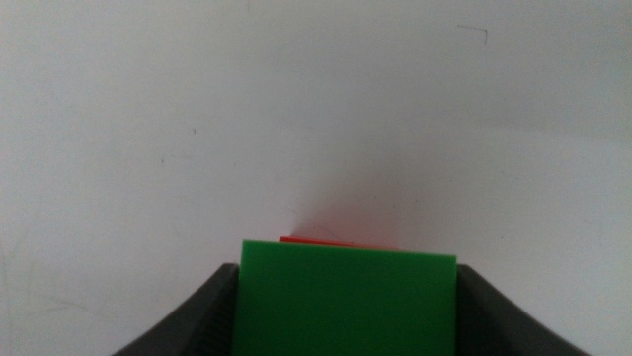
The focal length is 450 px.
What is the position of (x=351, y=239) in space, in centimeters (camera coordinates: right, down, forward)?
(1.9, 2.7, 19.9)

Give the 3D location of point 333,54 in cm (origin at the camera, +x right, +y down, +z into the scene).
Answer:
(1.1, -6.0, 21.4)

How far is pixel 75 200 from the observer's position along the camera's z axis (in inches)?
7.96

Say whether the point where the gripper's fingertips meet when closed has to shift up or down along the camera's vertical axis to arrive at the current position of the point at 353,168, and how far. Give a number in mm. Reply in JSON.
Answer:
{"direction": "up", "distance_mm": 37}

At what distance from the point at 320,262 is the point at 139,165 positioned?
5.16 inches

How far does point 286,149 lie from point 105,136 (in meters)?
0.084

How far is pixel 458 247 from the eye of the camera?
0.648 ft

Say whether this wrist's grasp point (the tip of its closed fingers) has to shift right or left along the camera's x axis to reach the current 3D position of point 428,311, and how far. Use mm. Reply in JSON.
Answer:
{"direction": "right", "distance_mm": 20}

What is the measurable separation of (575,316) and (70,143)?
9.34 inches

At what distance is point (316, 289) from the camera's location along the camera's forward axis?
0.338 ft

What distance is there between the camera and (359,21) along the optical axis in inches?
8.52

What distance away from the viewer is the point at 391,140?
20.6 centimetres

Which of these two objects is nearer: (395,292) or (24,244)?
(395,292)

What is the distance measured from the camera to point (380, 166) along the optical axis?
0.204m

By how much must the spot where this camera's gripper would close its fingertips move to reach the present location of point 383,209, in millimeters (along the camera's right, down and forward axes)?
(26, -19, 81)

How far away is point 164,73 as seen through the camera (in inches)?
8.36

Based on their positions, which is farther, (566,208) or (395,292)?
(566,208)

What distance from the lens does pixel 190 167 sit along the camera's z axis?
0.205 metres

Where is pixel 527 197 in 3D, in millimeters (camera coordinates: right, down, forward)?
(98, 8, 201)

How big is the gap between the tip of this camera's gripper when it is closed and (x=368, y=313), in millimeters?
19

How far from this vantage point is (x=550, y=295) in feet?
0.637

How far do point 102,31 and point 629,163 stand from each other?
0.833 feet

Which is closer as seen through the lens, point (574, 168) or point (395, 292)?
point (395, 292)
